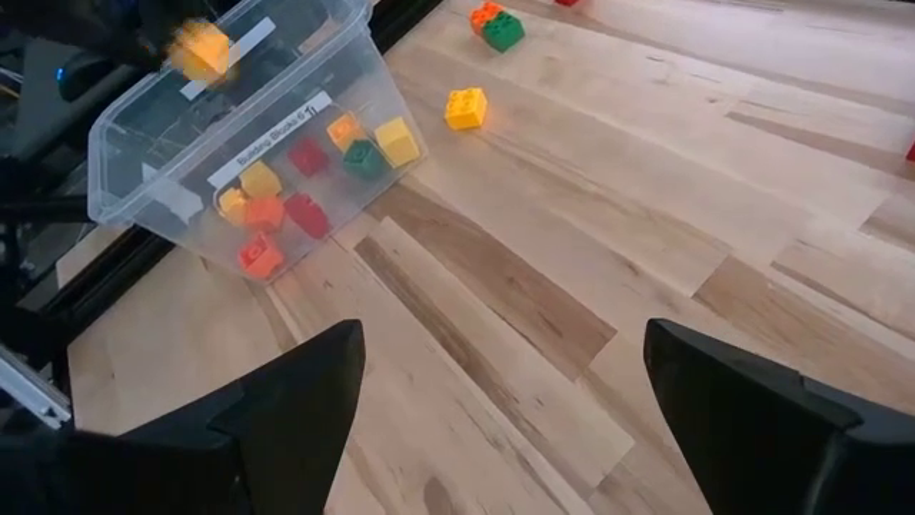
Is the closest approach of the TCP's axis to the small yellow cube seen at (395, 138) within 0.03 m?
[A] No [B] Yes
A
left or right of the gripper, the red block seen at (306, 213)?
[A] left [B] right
A
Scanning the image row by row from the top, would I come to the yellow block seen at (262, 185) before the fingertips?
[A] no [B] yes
B
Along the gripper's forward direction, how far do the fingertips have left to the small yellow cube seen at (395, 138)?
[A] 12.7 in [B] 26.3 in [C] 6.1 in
A
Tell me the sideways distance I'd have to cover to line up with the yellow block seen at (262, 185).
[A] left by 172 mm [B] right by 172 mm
A
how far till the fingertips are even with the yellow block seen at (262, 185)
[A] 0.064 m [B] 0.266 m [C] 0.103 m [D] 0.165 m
B
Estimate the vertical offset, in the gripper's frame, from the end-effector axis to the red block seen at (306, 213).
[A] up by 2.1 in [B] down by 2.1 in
B
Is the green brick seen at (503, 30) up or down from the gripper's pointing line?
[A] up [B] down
A
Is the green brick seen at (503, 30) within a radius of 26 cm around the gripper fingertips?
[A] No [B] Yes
A
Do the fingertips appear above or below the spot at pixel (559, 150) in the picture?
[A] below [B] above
A
